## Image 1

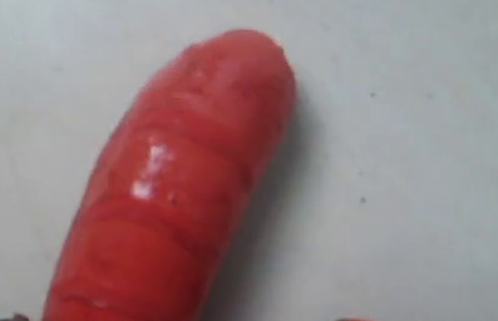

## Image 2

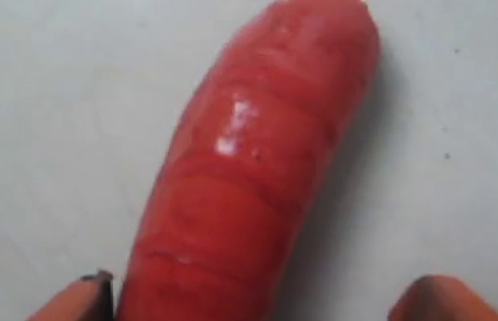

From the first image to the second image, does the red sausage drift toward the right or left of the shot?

right

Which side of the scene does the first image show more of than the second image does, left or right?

right

